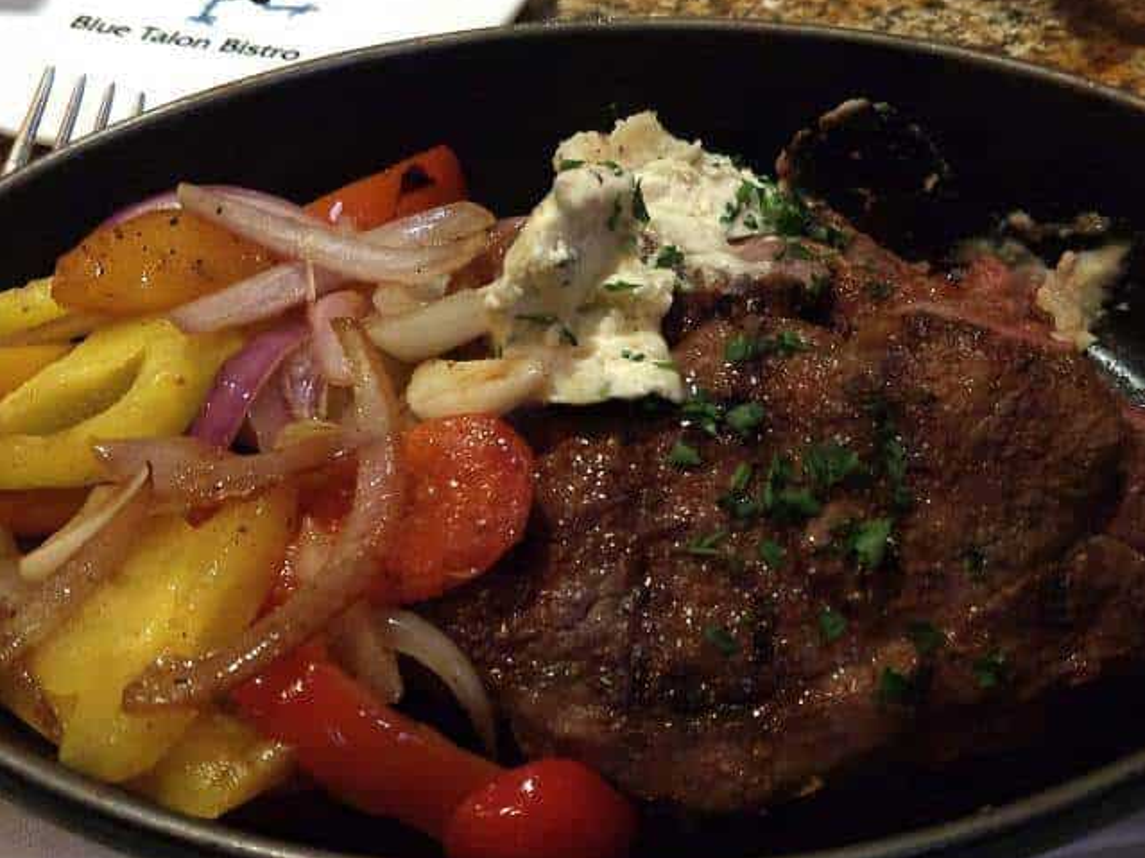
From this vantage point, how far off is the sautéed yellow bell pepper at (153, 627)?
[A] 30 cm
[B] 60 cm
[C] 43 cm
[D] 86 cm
[A]
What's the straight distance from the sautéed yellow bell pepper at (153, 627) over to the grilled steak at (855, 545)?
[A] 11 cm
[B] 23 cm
[A]
